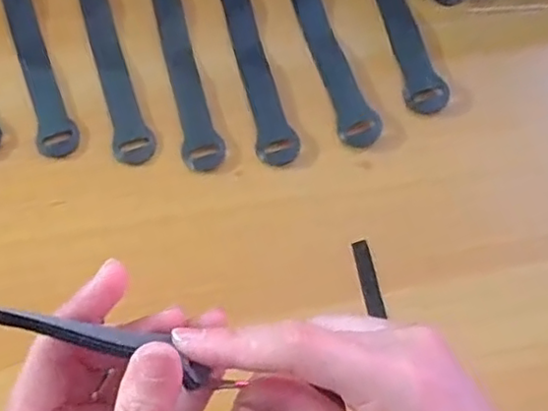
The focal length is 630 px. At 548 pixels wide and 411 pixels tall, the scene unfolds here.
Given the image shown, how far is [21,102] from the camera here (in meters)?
0.399

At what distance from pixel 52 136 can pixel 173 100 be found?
8.2 centimetres

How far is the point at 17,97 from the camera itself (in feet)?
1.312

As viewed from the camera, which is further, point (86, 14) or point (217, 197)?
point (86, 14)

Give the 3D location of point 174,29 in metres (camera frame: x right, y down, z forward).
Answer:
(-0.069, -0.122, 0.435)

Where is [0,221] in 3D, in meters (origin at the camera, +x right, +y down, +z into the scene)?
(-0.169, 0.010, 0.374)

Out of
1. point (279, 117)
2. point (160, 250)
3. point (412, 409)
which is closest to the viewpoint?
point (412, 409)

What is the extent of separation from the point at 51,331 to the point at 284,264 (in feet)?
0.635

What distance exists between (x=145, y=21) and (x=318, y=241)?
19.5cm

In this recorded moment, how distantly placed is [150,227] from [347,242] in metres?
0.119

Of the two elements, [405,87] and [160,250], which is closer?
[160,250]

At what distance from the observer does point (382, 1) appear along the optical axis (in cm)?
46.5

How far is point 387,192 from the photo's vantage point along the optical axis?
0.407 meters

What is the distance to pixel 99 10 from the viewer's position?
43.5 centimetres

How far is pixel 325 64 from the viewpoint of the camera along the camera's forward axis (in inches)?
17.06

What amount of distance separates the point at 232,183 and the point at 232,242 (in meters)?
0.040

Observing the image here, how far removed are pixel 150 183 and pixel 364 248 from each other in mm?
137

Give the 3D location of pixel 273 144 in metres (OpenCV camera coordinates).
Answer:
(-0.002, -0.038, 0.402)

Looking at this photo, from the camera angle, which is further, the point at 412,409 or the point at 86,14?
the point at 86,14

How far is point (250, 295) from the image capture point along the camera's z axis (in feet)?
1.190

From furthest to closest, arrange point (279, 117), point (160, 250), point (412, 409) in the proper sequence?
1. point (279, 117)
2. point (160, 250)
3. point (412, 409)

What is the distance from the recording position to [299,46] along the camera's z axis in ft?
1.439

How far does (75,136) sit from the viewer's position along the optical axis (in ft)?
1.293
